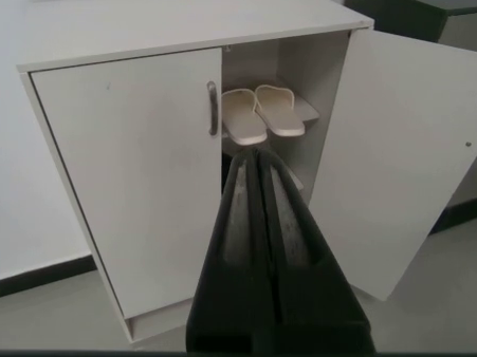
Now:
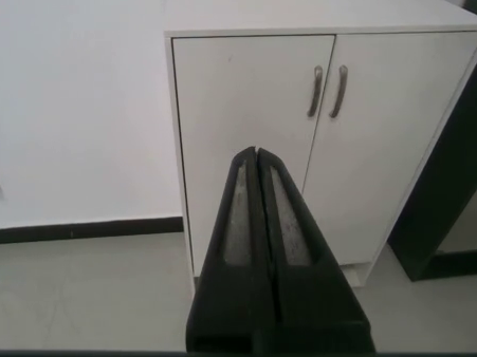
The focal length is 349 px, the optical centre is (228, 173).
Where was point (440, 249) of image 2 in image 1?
hidden
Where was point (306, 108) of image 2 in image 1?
[207, 126]
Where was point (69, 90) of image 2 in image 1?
out of view
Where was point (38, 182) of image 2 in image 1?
out of view
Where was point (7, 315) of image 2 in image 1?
out of view
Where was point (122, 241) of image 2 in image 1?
[37, 293]
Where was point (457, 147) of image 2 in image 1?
hidden
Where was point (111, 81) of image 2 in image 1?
out of view
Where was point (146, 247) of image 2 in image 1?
[67, 294]
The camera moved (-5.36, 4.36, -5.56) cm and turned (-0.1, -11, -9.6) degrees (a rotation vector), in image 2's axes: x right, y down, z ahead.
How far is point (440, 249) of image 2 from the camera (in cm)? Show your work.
Same point in image 1: hidden, so can't triangulate
Depth by eye ≈ 101.1 cm
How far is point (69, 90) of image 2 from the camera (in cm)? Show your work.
Same point in image 1: out of view, so can't triangulate
Depth by eye ≈ 87.9 cm
